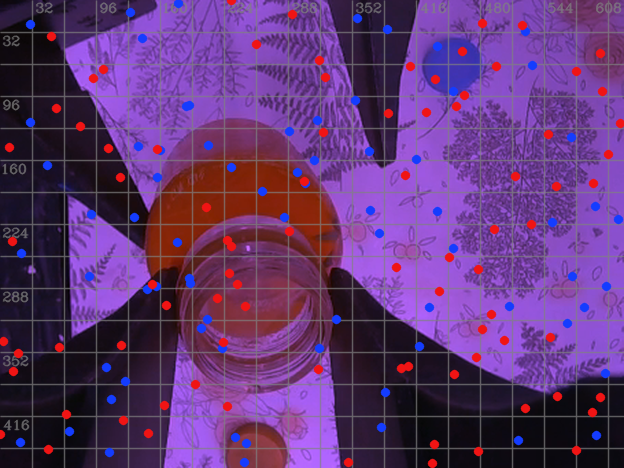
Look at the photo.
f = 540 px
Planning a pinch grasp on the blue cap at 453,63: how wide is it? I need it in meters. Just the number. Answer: 0.035
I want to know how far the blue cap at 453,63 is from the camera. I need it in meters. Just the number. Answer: 0.329
